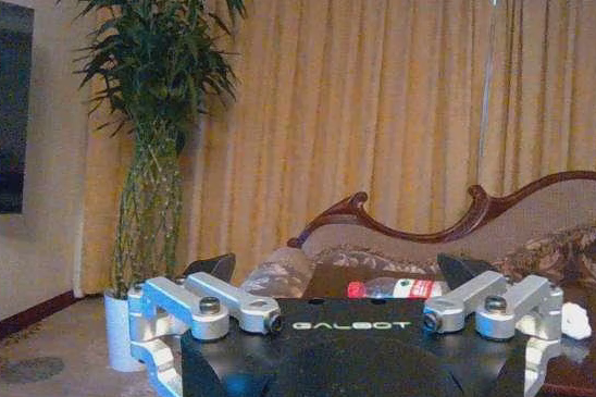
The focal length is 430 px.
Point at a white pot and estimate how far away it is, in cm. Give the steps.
Position in the image: (114, 319)
Edges: (107, 290), (128, 371)
Size in the image = sqrt((128 - 107)^2 + (371 - 290)^2) = 84 px
Actual size ≈ 38.2 cm
Distance = focal length * actual size / size in the image = 430 * 38.2 / 84 = 195.5 cm
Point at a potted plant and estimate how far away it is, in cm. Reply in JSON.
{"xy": [156, 56], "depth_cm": 195.5}
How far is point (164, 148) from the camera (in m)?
2.083
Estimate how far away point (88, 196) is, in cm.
276.0
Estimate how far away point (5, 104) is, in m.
1.886
